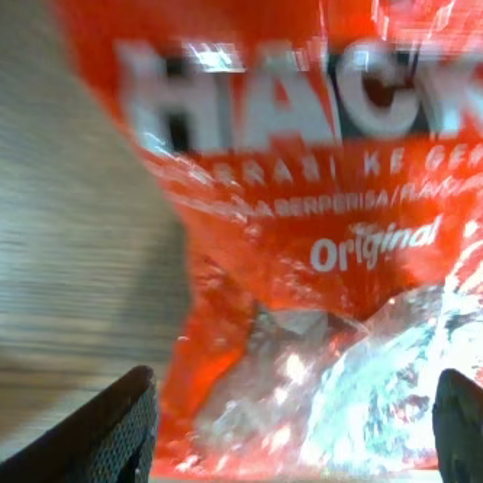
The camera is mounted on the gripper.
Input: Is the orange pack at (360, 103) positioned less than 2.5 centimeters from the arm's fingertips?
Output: No
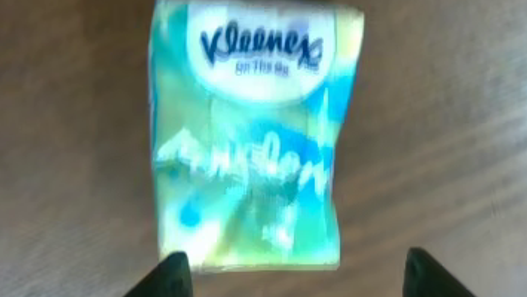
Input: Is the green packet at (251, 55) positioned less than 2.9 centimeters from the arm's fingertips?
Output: No
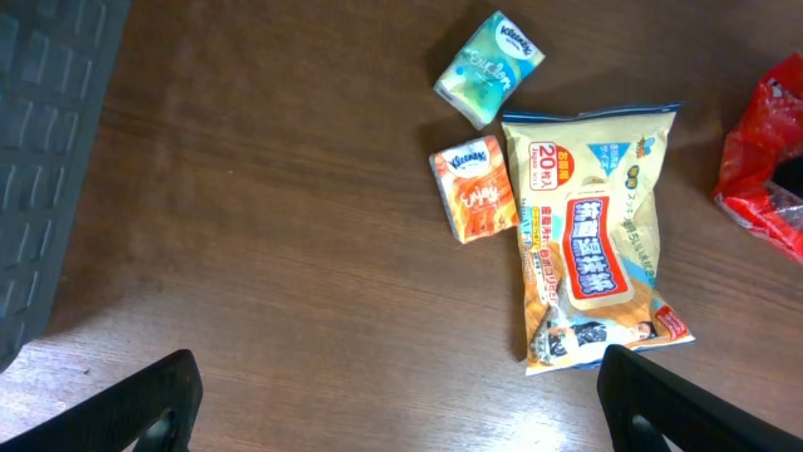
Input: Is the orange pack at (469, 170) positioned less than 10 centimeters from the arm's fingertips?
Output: No
